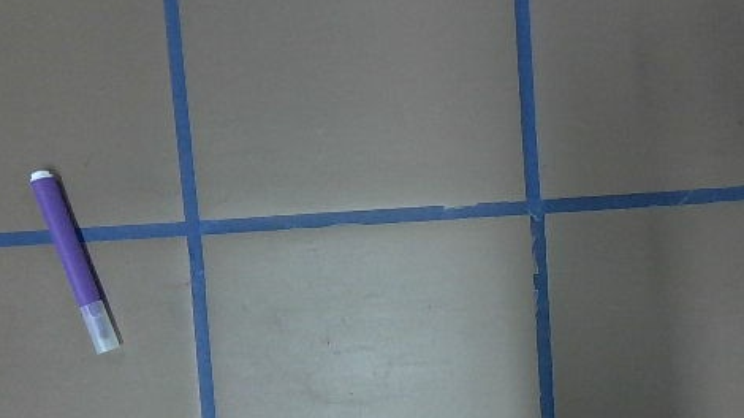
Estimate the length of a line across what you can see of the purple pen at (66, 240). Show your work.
Physical span ≈ 13.3 cm
Edges: (39, 171), (109, 350)
Apparent span = √((109 − 39)² + (350 − 171)²) = 192 px
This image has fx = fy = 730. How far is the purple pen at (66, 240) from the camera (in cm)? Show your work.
Depth = focal length × physical span / apparent span = 730 × 13.3 / 192 = 50.6 cm
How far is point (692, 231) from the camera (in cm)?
50.9
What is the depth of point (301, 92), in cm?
50.9
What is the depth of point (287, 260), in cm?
51.7
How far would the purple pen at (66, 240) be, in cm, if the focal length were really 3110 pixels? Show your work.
Depth = focal length × physical span / apparent span = 3110 × 13.3 / 192 = 215.4 cm
